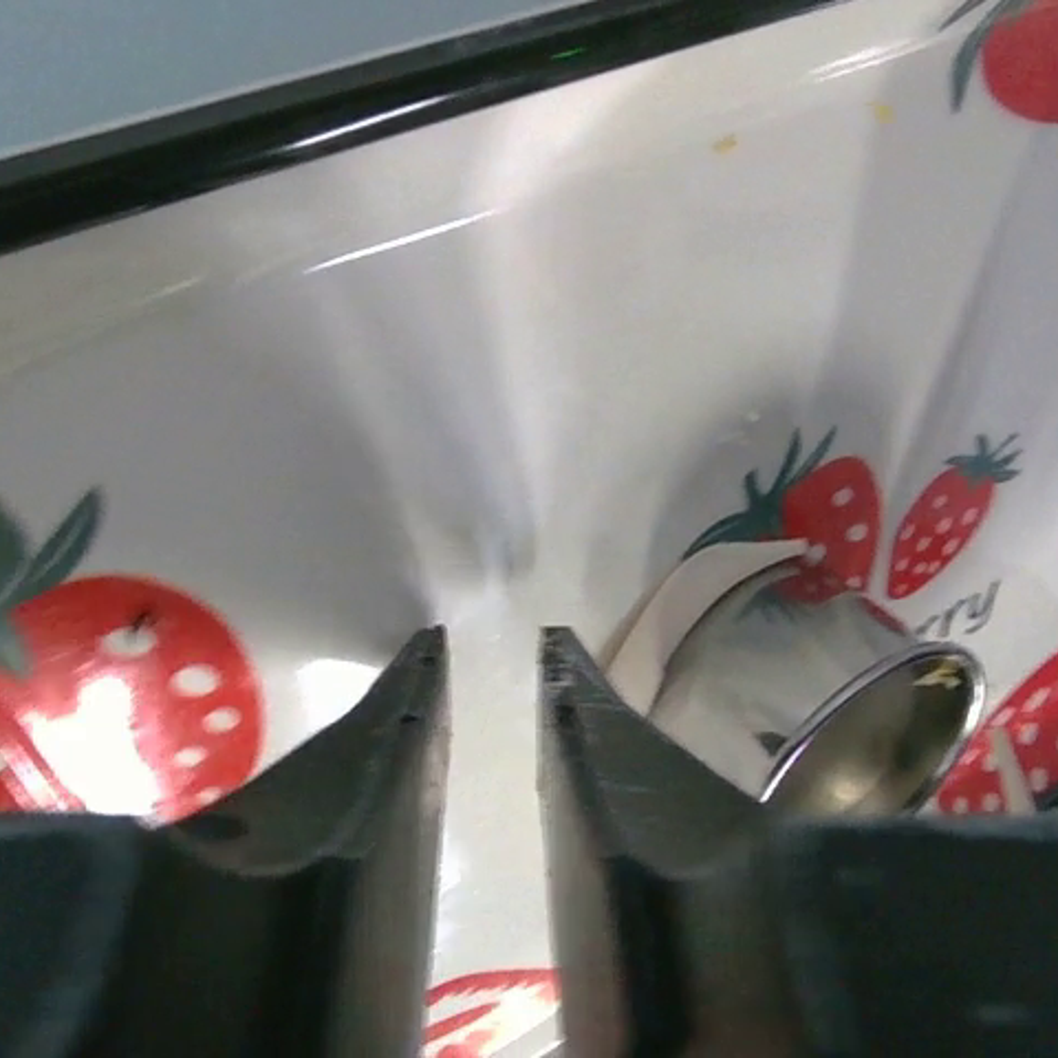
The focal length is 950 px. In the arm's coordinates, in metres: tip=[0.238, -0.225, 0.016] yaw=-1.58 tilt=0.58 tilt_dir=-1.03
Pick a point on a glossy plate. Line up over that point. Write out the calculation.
Glossy plate: pixel (898, 281)
Spot straight below the gripper: (471, 631)
Offset right in the image ≈ 0.084 m
Offset up in the image ≈ 0.045 m
Image right, in the arm's axes = (cos(yaw), sin(yaw)) = (cos(-1.58), sin(-1.58)) = (-0.009, -1.000)
Image up, in the arm's axes = (-sin(yaw), cos(yaw)) = (1.000, -0.009)
Move = offset right * image right + offset up * image up = 0.084 * (-0.009, -1.000) + 0.045 * (1.000, -0.009) = (0.044, -0.084) m
Target = tip + move = (0.238, -0.225) + (0.044, -0.084) = (0.282, -0.309) m
Length of the move = sqrt(0.044^2 + (-0.084)^2) = 0.095 m
Lined up before moving (within 0.02 m)? 0.095 >= 0.02, so no
